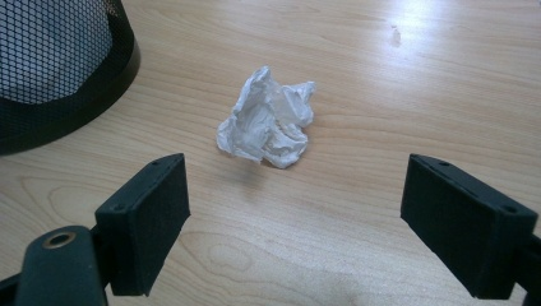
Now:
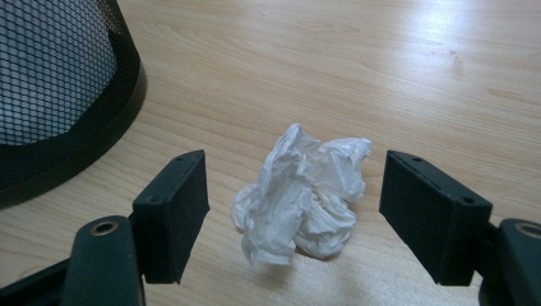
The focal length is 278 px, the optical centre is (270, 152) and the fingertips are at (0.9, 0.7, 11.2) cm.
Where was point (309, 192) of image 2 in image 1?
[273, 119]
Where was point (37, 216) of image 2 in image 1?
[57, 153]
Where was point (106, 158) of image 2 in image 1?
[110, 111]
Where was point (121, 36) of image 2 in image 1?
[118, 17]
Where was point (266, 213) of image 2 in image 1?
[243, 123]
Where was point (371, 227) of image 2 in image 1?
[320, 147]
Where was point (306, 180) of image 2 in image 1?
[271, 109]
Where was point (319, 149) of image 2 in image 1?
[277, 91]
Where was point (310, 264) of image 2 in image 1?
[275, 172]
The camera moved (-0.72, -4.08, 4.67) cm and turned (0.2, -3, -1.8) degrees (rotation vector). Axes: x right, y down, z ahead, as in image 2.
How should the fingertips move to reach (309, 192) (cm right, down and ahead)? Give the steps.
In image 1: (273, 119)
Lens distortion: small
With the camera's turn undone = (273, 119) rotated by (-0.2, 3, 1.8) degrees = (289, 120)
Parallax in y = 120 - 192 = -72 px
Pixels from centre = 120 - 152 = -32 px
Depth = (focal length × move down - pixels from centre × move ahead) / parallax = (278 × (-4.08) - (-32) × 4.67) / (-72) = (-1134.24 - (-149.44)) / (-72) = -984.8 / (-72) = 13.7 cm
Right of the camera = (x - centre x) × depth / focal length = (309 - 270) × 13.7 / 278 = 1.9 cm
Down from the camera = (y - centre y) × depth / focal length = (192 - 152) × 13.7 / 278 = 2.0 cm
Offset = (right, down, depth) - fingertips = (1.9, 2.0, 13.7) - (0.9, 0.7, 11.2) = (1.0, 1.3, 2.5) cm
Between the fingers? no
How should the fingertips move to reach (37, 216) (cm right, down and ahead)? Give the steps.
In image 1: (57, 153)
Lens distortion: small
With the camera's turn undone = (57, 153) rotated by (-0.2, 3, 1.8) degrees = (79, 148)
Parallax in y = 148 - 216 = -68 px
Pixels from centre = 148 - 152 = -4 px
Depth = (focal length × move down - pixels from centre × move ahead) / parallax = (278 × (-4.08) - (-4) × 4.67) / (-68) = (-1134.24 - (-18.68)) / (-68) = -1115.56 / (-68) = 16.4 cm
Right of the camera = (x - centre x) × depth / focal length = (37 - 270) × 16.4 / 278 = -13.7 cm
Down from the camera = (y - centre y) × depth / focal length = (216 - 152) × 16.4 / 278 = 3.8 cm
Offset = (right, down, depth) - fingertips = (-13.7, 3.8, 16.4) - (0.9, 0.7, 11.2) = (-14.6, 3.1, 5.2) cm
Between the fingers? no
